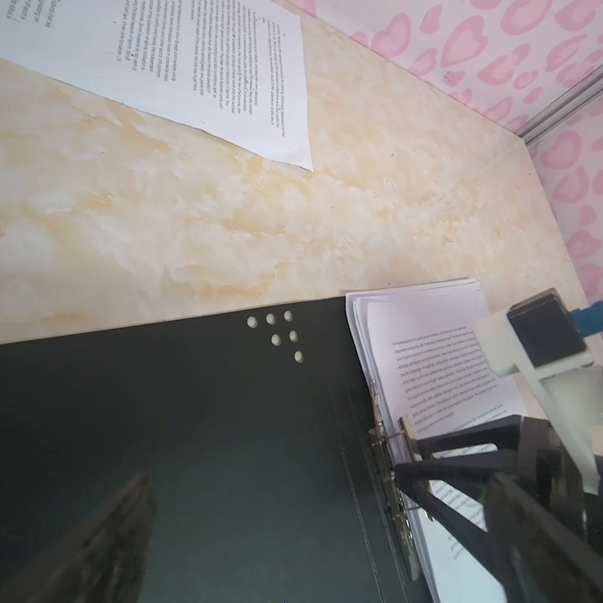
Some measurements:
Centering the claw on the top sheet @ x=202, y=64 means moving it 96 millimetres to the left and 128 millimetres up.
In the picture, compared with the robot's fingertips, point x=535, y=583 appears lower.
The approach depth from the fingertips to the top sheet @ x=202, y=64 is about 290 millimetres.
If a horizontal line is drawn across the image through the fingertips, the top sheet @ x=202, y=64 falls above it.
